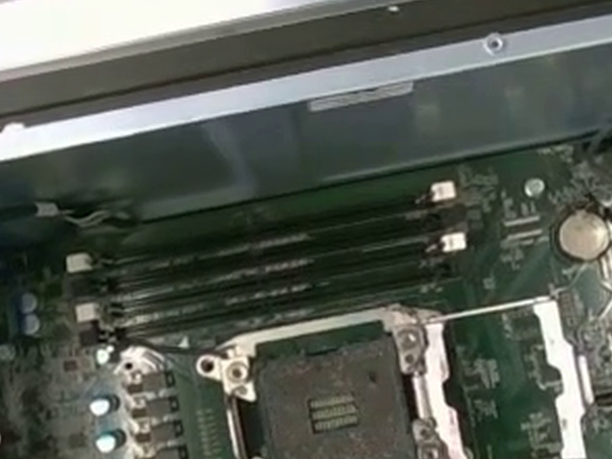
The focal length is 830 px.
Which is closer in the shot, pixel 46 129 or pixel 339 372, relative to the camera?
pixel 46 129

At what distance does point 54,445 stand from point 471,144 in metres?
0.207

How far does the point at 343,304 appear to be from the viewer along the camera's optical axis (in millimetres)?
335

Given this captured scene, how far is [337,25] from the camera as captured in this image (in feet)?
0.646

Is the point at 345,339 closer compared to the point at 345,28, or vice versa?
the point at 345,28

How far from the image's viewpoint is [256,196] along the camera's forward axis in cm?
34.3

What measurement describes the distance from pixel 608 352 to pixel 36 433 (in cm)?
23.6

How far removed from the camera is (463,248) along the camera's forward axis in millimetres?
326

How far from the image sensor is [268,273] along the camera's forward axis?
338 millimetres

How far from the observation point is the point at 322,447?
1.064ft

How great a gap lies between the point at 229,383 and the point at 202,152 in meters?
0.107

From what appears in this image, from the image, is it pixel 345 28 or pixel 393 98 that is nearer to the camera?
pixel 345 28

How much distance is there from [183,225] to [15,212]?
2.83 inches

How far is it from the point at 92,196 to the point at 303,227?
0.279 feet

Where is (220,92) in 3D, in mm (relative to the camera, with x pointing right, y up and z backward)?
(-20, 32, -196)

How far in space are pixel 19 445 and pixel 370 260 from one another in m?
0.162

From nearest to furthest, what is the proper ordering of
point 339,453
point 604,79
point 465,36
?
1. point 465,36
2. point 604,79
3. point 339,453

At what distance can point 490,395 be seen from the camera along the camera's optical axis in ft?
1.076

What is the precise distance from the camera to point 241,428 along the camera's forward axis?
1.074 feet

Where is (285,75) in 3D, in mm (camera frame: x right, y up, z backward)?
(-5, 36, -196)

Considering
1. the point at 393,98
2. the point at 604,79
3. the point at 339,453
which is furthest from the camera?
the point at 339,453

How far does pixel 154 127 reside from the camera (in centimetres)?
19.6

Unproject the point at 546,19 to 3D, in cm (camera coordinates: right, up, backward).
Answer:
(5.7, 4.9, -19.5)
